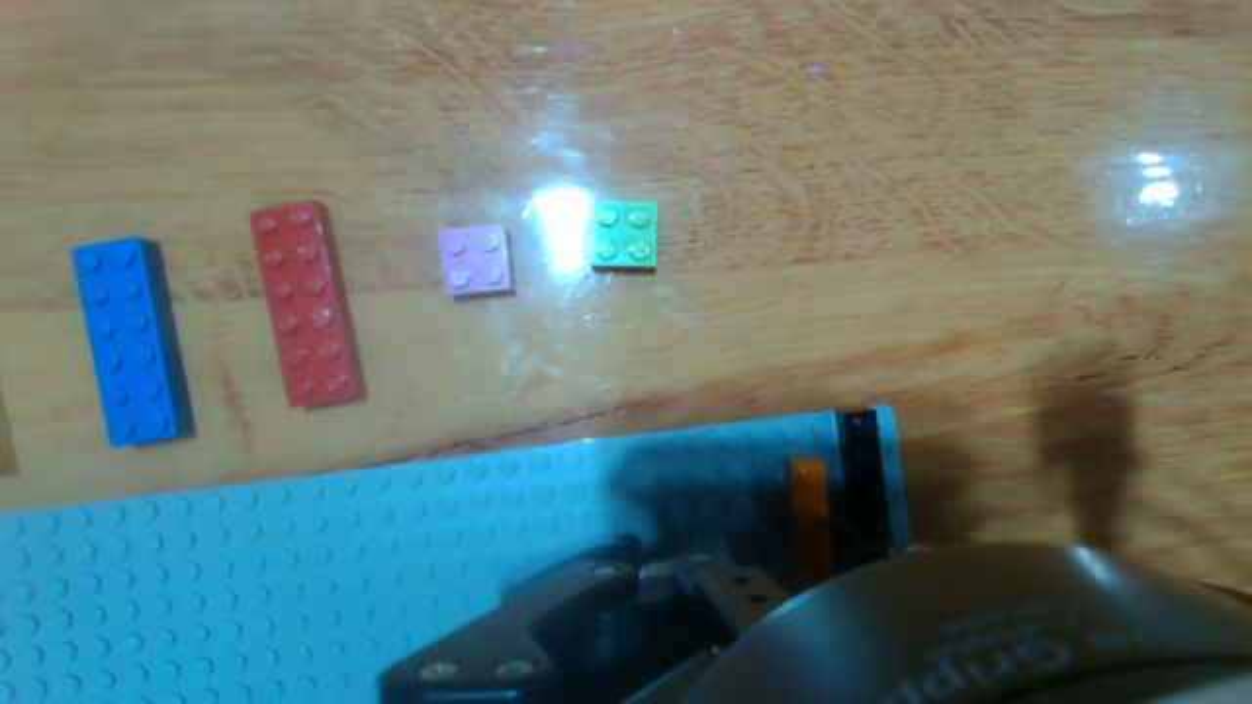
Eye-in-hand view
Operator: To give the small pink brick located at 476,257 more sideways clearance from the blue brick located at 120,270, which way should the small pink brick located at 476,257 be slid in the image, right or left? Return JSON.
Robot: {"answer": "right"}
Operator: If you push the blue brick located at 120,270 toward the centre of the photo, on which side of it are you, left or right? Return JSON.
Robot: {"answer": "left"}
